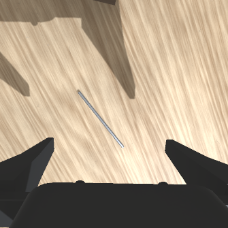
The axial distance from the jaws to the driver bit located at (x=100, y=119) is 4.5 centimetres.
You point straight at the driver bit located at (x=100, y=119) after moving 0.7 centimetres to the left and 1.0 centimetres up.
